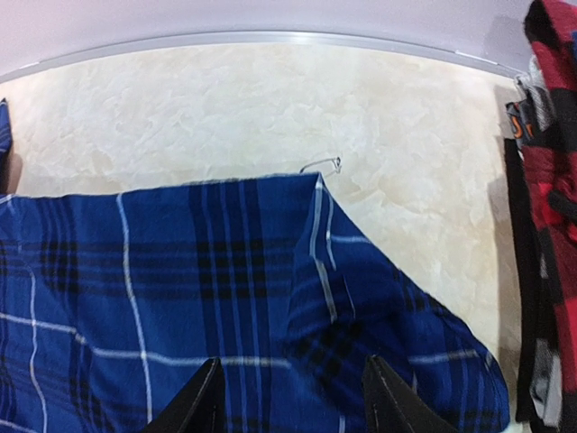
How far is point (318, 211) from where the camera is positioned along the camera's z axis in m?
0.160

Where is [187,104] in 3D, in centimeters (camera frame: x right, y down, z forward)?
(-7.6, -8.2, 20.9)

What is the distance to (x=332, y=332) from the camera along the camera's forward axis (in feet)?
0.435

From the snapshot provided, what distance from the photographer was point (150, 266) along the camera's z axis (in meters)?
0.168

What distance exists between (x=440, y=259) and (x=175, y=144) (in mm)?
190

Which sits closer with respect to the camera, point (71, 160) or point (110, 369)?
point (110, 369)

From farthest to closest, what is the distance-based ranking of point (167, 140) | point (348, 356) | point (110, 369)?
1. point (167, 140)
2. point (110, 369)
3. point (348, 356)

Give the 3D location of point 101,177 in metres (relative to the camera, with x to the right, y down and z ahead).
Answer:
(-0.143, -0.029, 0.202)

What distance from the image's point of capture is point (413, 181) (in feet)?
0.597

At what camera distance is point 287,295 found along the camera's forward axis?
6.52 inches

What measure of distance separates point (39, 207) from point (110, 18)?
18.4cm

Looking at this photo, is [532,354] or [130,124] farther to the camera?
[130,124]

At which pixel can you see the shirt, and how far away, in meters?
[225,271], 0.169 meters

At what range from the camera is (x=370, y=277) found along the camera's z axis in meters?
0.142

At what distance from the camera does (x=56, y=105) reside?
22.7cm

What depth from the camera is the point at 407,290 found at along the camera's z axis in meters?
0.144

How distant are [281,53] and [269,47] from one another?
1.3 cm

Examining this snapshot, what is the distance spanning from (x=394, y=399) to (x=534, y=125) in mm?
156
